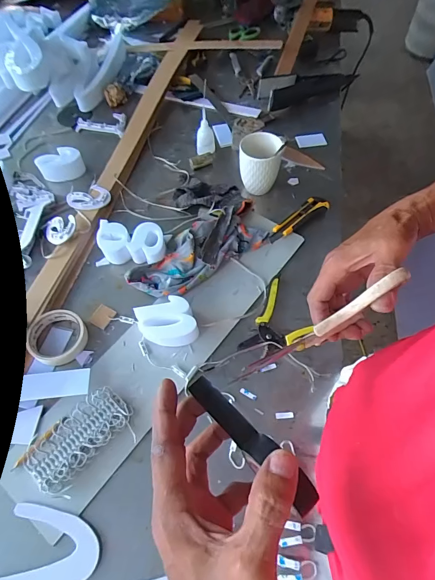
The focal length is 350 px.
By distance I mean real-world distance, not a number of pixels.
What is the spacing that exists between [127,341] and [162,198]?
1.080 ft

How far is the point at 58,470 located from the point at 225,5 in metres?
1.351

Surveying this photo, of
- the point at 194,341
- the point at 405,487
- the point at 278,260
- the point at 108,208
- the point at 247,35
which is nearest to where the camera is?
the point at 405,487

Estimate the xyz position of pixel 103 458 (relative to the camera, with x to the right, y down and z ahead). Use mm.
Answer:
(-156, 231, 485)

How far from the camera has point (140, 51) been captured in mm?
1004

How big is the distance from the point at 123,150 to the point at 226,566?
82.8cm

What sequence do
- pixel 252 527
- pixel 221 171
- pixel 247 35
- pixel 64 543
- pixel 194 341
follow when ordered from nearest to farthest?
1. pixel 252 527
2. pixel 64 543
3. pixel 194 341
4. pixel 221 171
5. pixel 247 35

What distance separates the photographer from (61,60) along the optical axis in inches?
36.05

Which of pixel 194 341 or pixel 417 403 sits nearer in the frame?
pixel 417 403

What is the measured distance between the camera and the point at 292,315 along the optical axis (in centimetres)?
59.5

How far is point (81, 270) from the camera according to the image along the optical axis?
0.661m

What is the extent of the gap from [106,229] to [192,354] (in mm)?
284

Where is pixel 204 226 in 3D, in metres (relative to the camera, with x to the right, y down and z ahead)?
(-0.023, -0.116, 0.645)

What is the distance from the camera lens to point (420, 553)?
0.226 metres

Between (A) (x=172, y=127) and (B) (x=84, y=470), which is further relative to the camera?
(A) (x=172, y=127)

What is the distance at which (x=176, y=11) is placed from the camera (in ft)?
3.780

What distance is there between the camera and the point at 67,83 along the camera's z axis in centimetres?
97.4

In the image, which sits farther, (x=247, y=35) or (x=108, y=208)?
(x=247, y=35)

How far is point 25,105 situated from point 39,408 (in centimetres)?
79.7

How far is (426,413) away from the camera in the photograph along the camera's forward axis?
24.4 cm

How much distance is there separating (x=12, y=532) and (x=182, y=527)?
14.98 inches

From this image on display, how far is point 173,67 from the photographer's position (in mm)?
1015

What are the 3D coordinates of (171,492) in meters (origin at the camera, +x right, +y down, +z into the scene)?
(-0.028, 0.125, 0.217)
